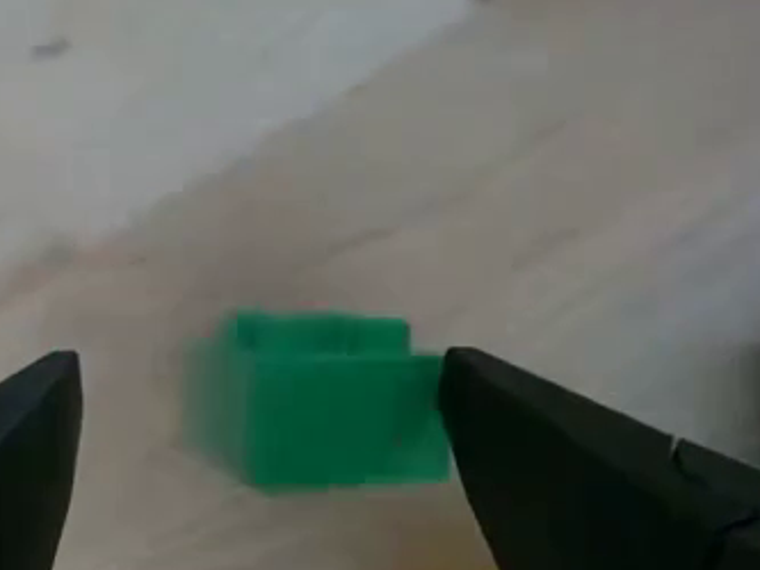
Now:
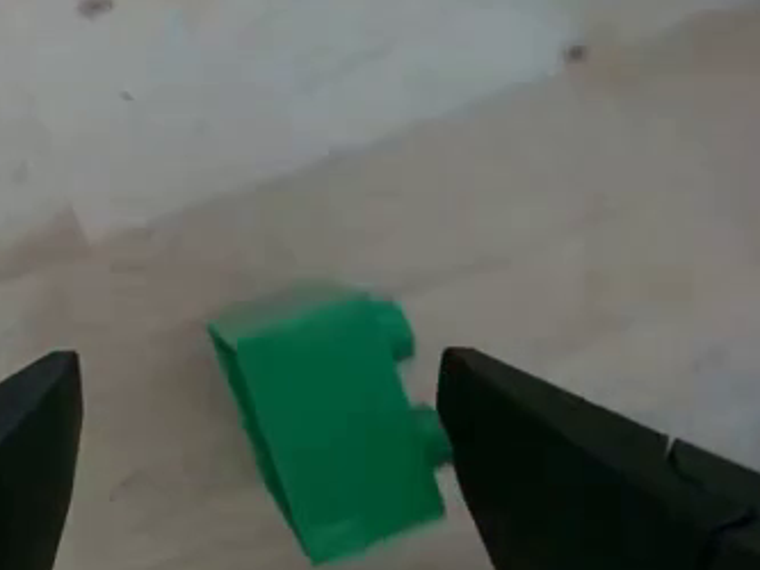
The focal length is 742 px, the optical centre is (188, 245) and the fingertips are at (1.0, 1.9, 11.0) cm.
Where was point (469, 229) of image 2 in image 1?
[423, 172]
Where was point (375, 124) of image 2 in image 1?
[314, 93]
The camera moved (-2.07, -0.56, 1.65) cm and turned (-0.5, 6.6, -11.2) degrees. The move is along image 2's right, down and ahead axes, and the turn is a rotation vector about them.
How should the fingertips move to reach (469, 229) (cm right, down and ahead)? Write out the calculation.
Same point in image 1: (423, 172)
Lens distortion: small
With the camera's turn undone = (423, 172) rotated by (0.5, -6.6, 11.2) degrees = (342, 205)
Shift in x = 342 - 469 = -127 px
Pixels from centre = 342 - 188 = 154 px
Depth = (focal length * move right - pixels from centre * move ahead) / shift = (742 * (-2.07) - 154 * 1.65) / (-127) = (-1535.94 - 254.1) / (-127) = -1790.04 / (-127) = 14.1 cm
Right of the camera = (x - centre x) * depth / focal length = (469 - 188) * 14.1 / 742 = 5.3 cm
Down from the camera = (y - centre y) * depth / focal length = (229 - 245) * 14.1 / 742 = -0.3 cm
Offset = (right, down, depth) - fingertips = (5.3, -0.3, 14.1) - (1.0, 1.9, 11.0) = (4.3, -2.2, 3.1) cm
Between the fingers? no
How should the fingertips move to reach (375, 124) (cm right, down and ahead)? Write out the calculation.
Same point in image 1: (314, 93)
Lens distortion: small
With the camera's turn undone = (314, 93) rotated by (0.5, -6.6, 11.2) degrees = (255, 107)
Shift in x = 255 - 375 = -120 px
Pixels from centre = 255 - 188 = 67 px
Depth = (focal length * move right - pixels from centre * move ahead) / shift = (742 * (-2.07) - 67 * 1.65) / (-120) = (-1535.94 - 110.55) / (-120) = -1646.49 / (-120) = 13.7 cm
Right of the camera = (x - centre x) * depth / focal length = (375 - 188) * 13.7 / 742 = 3.5 cm
Down from the camera = (y - centre y) * depth / focal length = (124 - 245) * 13.7 / 742 = -2.2 cm
Offset = (right, down, depth) - fingertips = (3.5, -2.2, 13.7) - (1.0, 1.9, 11.0) = (2.5, -4.1, 2.7) cm
Between the fingers? no
